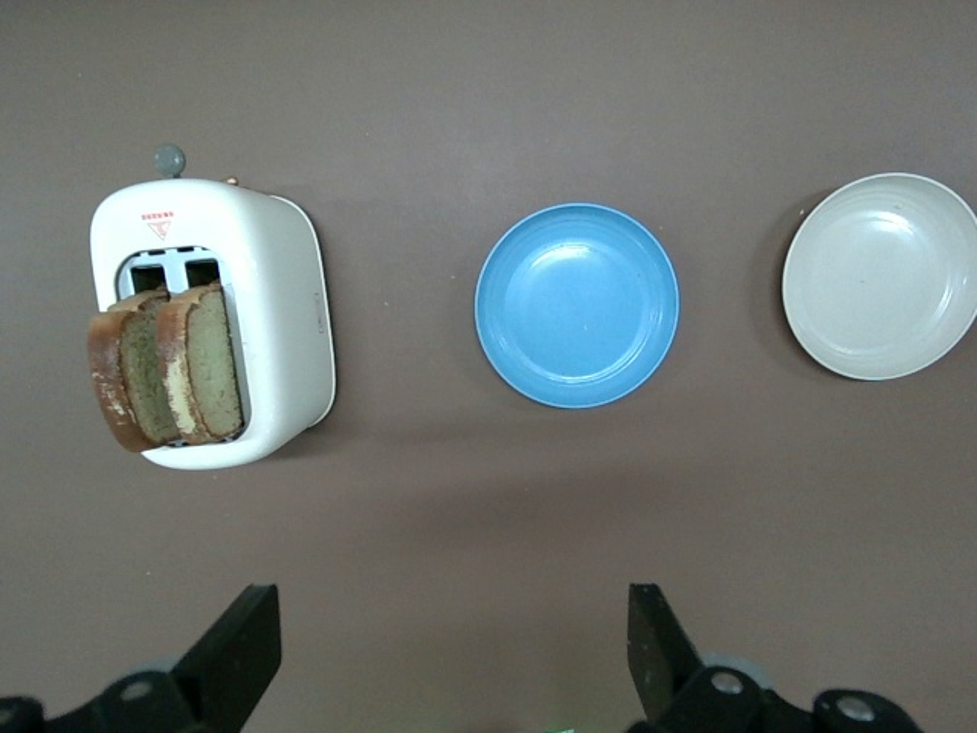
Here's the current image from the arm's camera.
Q1. from the fingertips, is the bread slice at <124, 362> under 25 cm away
Return a boolean.
A1. False

